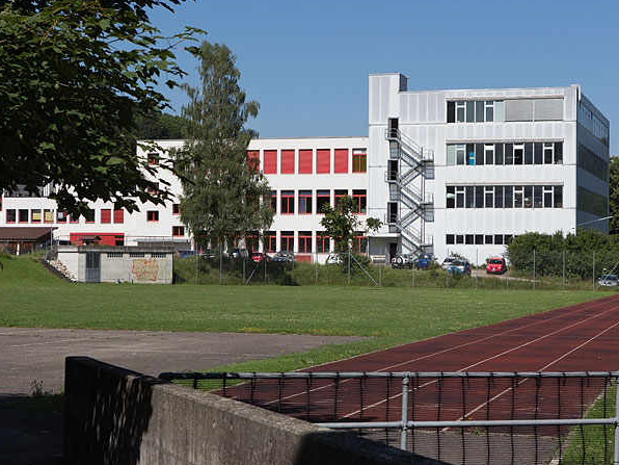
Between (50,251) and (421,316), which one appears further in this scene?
(50,251)

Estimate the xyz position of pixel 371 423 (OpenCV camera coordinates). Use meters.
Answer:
(0.55, 1.72, 9.38)

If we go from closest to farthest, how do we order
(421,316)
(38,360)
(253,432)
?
(253,432), (38,360), (421,316)

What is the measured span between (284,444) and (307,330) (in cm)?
2316

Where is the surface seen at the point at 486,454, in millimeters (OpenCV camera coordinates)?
(1787, 2233, 10564)

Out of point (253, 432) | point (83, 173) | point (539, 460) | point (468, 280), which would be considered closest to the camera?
point (253, 432)

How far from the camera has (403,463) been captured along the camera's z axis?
505 centimetres

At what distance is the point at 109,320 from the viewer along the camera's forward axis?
3291 cm

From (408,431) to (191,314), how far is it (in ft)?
87.6

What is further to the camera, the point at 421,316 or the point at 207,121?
the point at 207,121

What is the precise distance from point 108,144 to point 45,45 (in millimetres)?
1581

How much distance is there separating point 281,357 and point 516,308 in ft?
86.1

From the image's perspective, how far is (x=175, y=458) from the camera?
25.8 feet

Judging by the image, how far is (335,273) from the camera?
2980 inches

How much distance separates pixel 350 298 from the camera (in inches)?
2123

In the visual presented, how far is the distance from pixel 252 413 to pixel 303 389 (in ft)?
27.7

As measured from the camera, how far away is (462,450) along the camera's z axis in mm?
10583

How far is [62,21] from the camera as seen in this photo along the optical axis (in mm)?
6881

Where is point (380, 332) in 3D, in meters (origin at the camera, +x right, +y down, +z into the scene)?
(2.00, 2.80, 29.36)

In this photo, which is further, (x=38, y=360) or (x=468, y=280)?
(x=468, y=280)

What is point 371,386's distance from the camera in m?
16.4

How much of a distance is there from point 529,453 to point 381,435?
5.02 feet

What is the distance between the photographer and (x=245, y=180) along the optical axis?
259 ft
